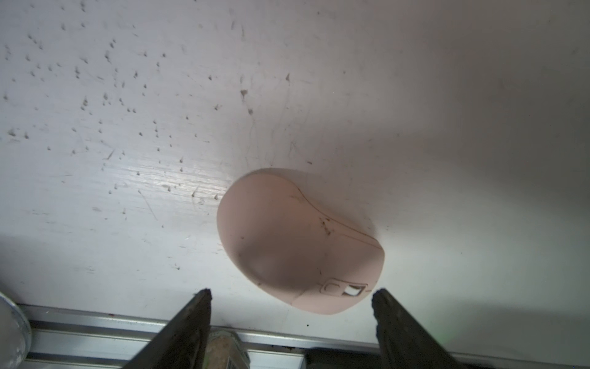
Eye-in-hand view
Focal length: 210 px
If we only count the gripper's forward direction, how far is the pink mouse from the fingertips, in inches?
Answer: 0.8 inches
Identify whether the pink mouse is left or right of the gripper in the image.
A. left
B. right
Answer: B
